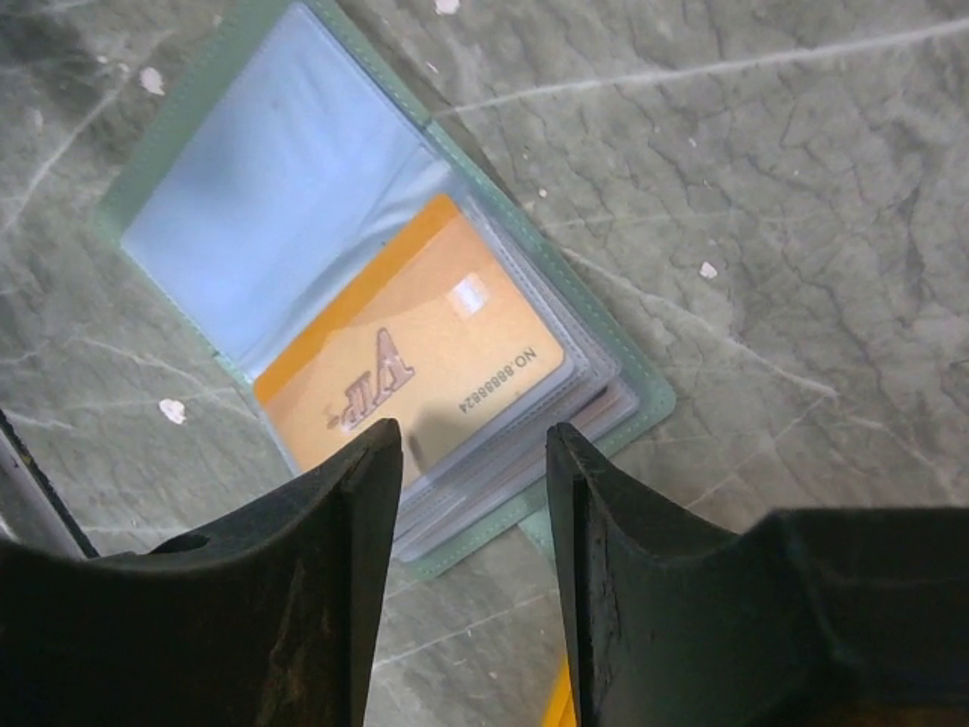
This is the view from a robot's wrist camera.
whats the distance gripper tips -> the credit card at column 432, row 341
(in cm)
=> 2.5 cm
